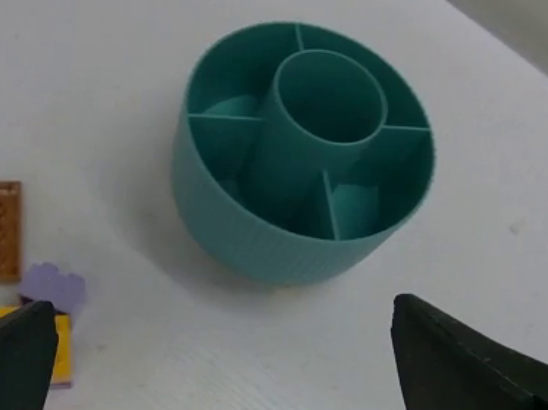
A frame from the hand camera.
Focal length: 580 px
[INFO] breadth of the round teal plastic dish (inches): 6
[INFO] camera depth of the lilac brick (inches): 12
